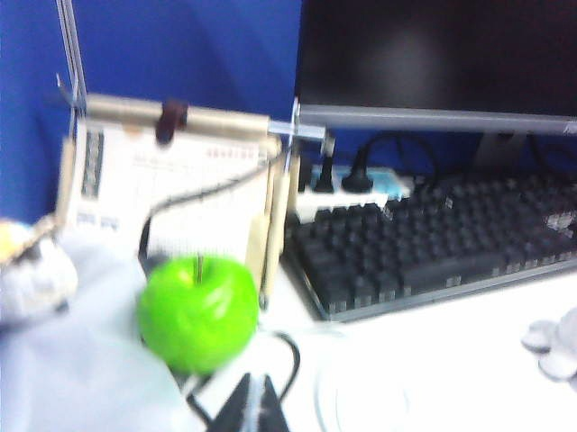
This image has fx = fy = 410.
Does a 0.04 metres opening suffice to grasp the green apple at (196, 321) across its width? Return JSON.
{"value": false}
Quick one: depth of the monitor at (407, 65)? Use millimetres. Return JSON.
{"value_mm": 385}
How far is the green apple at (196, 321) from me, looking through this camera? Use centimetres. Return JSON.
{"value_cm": 24.9}
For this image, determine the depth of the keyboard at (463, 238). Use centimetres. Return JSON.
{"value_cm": 41.8}
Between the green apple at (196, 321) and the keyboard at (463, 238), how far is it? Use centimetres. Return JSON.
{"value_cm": 29.0}
